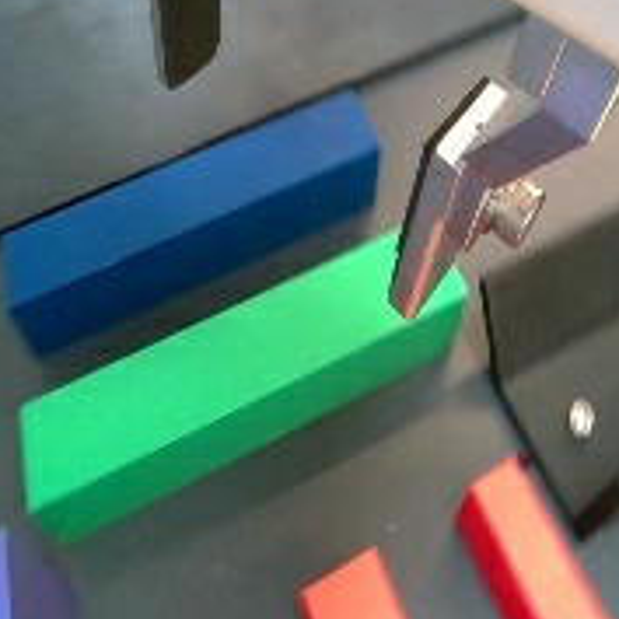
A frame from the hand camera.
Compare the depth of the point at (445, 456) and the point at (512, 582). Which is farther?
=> Between the point at (445, 456) and the point at (512, 582), the object deeper in the scene is the point at (445, 456).
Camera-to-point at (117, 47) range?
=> Along the camera's viewing axis, the point at (117, 47) is 31.0 centimetres out.
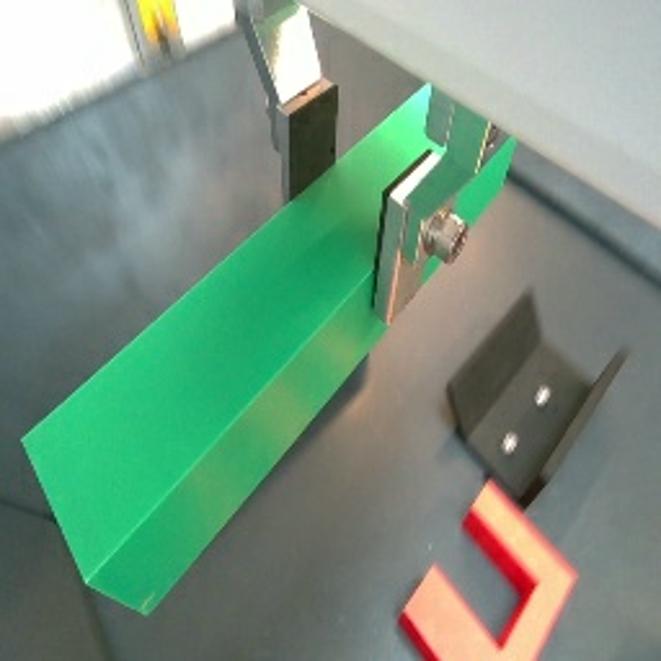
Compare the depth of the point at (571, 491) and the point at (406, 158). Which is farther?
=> Between the point at (571, 491) and the point at (406, 158), the object deeper in the scene is the point at (571, 491).
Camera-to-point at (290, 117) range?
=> Along the camera's viewing axis, the point at (290, 117) is 14.6 centimetres out.
